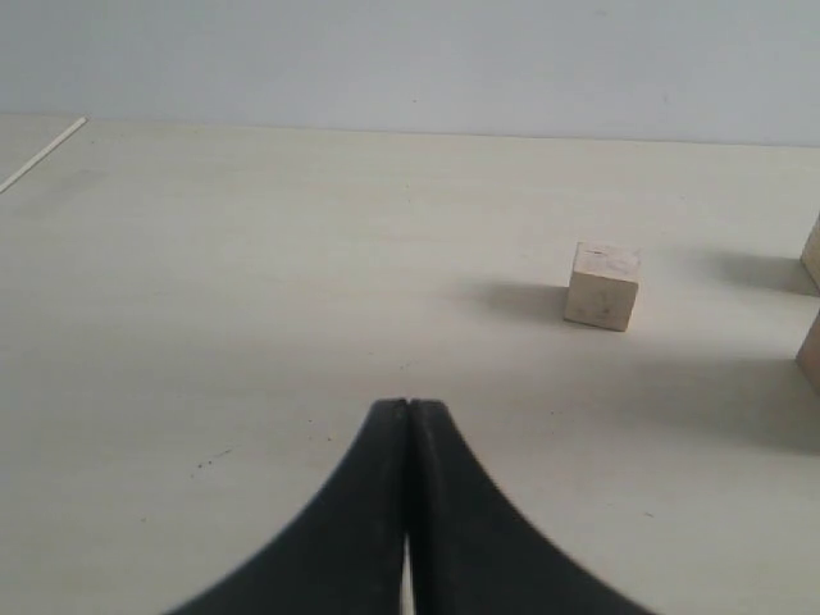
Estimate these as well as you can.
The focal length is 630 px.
[request] Would panning the wrist camera slightly right bring the small cube at (602, 294) nearer the image centre?
[reply] yes
[request] From the camera's spot, on which side of the large pale beige cube at (810, 256) should I tell someone to look for the small cube at (602, 294), right or left?
[reply] left
[request] If you were moving the large pale beige cube at (810, 256) instead, would you move it left or right, as the camera sees it, to put it dead centre?
[reply] left
